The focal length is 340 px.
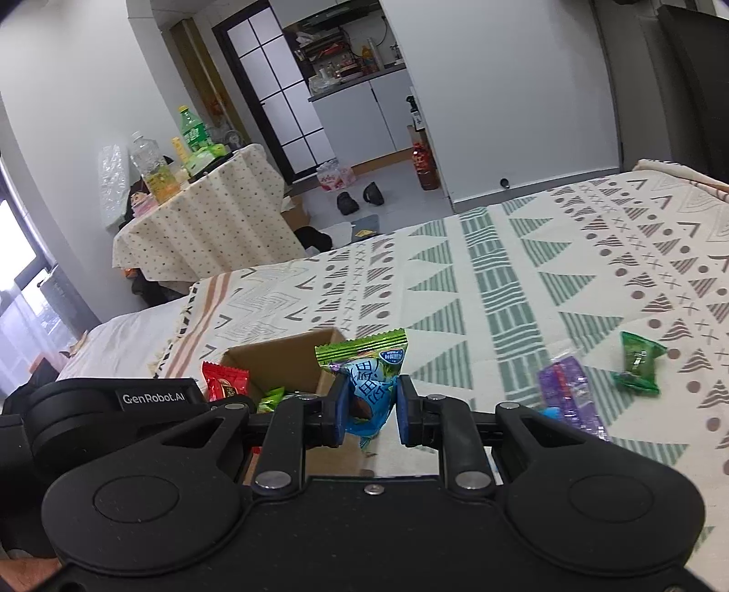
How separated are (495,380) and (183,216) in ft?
2.71

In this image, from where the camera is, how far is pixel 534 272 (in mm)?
415

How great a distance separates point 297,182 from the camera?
3271 millimetres

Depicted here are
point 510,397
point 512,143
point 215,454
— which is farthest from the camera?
point 512,143

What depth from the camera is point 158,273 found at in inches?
32.25

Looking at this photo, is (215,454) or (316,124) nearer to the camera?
(215,454)

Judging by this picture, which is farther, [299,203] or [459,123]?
[299,203]

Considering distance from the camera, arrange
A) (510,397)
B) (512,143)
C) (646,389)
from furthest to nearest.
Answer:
1. (512,143)
2. (510,397)
3. (646,389)

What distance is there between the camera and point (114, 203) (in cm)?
132.1

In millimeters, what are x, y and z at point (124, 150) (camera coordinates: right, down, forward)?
(-1360, -809, 1345)

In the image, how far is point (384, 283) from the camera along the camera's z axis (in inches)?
20.69

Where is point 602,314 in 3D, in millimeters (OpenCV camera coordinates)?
(253, 17, 317)

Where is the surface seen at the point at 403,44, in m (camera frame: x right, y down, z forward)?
(0.125, -1.088, 1.150)

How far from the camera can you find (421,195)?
190.7cm

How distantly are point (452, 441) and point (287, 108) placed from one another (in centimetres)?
341.0

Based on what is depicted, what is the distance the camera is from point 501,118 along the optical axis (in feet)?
4.25

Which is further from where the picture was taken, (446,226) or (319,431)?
(446,226)

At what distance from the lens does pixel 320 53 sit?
2.39 metres

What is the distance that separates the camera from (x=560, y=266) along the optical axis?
404 mm

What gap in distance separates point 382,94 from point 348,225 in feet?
3.94

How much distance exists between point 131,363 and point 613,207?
104.8 centimetres

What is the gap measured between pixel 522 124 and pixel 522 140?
81 millimetres

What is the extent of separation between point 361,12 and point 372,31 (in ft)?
0.73
